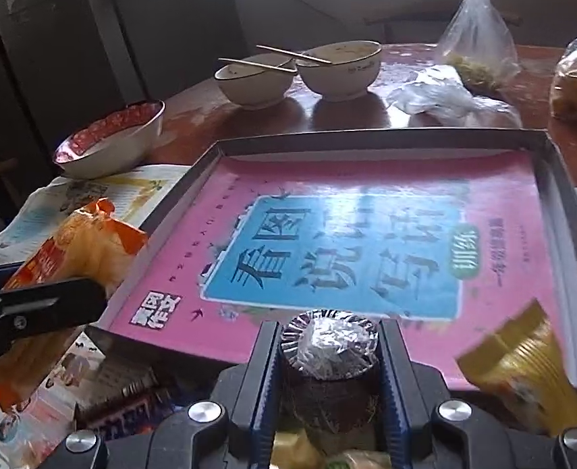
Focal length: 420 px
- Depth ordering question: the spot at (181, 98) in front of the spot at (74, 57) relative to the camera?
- Yep.
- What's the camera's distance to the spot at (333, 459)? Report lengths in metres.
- 0.151 metres.
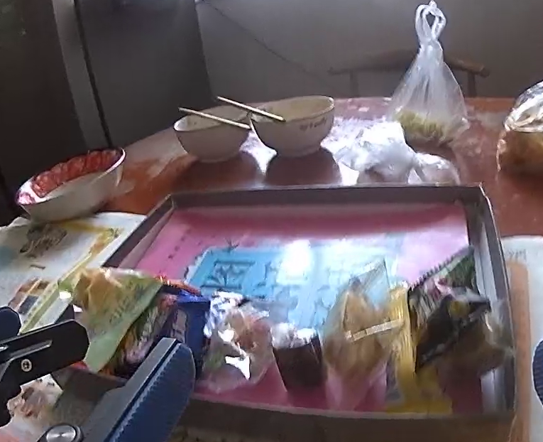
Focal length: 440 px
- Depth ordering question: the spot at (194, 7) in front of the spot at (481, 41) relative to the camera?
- Nope.
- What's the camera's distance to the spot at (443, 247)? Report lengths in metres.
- 0.313 metres.
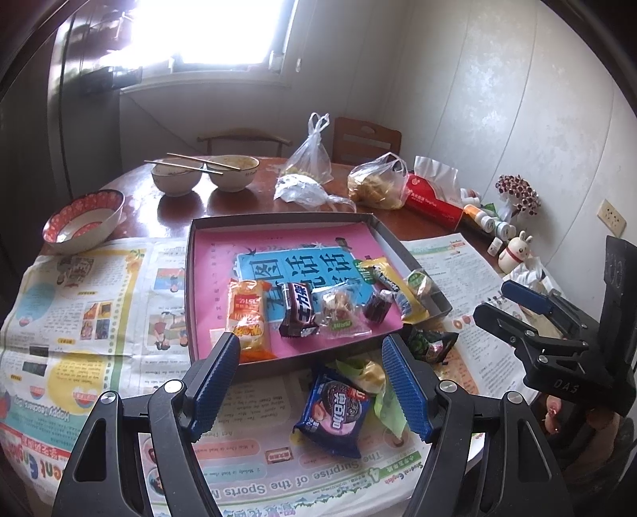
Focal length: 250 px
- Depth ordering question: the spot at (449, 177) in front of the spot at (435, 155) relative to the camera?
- Yep.
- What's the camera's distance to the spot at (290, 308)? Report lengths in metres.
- 0.240 metres.
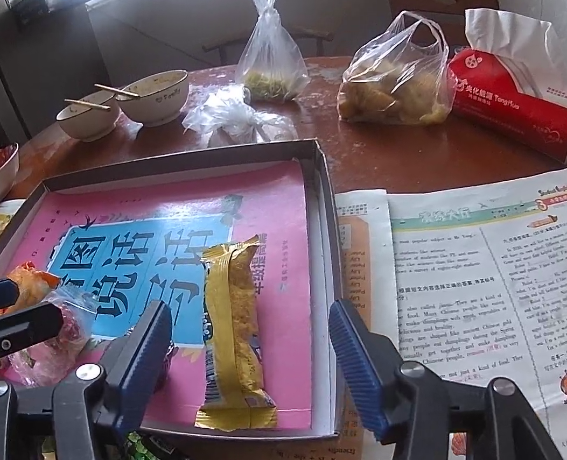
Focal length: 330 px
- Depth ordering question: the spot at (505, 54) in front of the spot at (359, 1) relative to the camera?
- Yep.
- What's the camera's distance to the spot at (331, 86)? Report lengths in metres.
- 0.469 metres.
